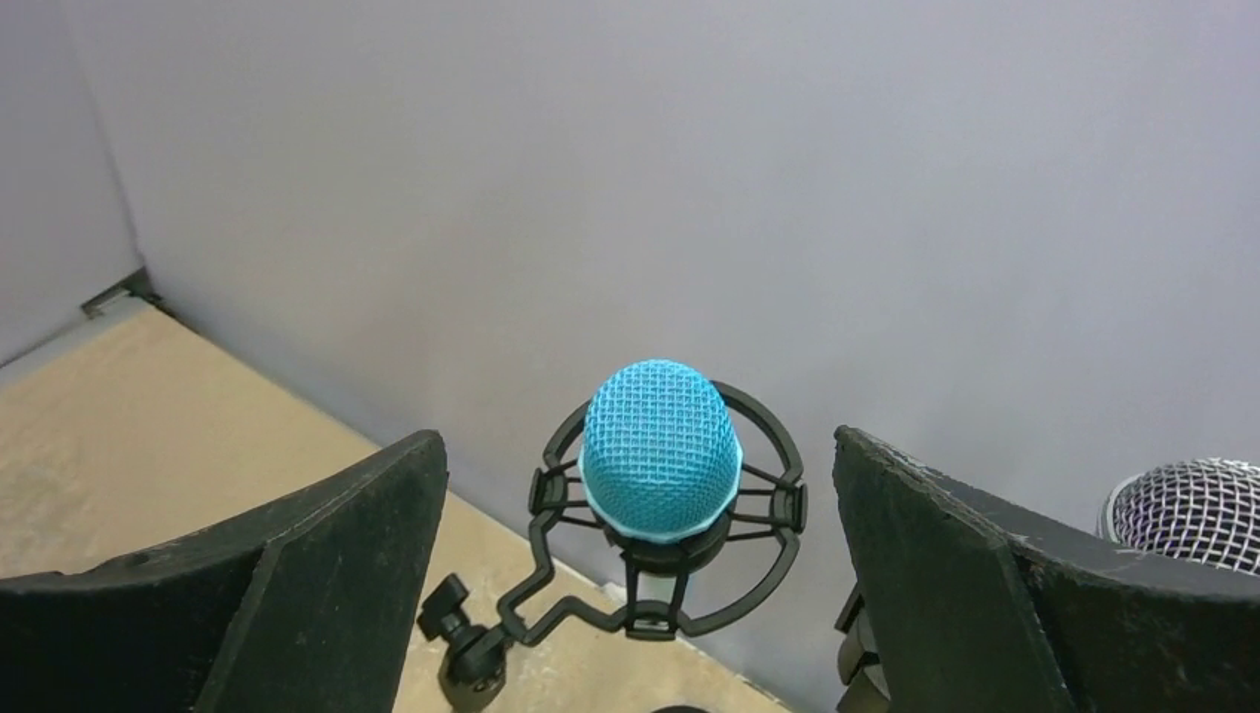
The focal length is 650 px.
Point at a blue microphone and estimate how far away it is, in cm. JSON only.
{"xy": [663, 456], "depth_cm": 17.1}
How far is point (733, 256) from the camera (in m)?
0.33
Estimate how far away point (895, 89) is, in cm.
25.5
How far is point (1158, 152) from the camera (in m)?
0.23
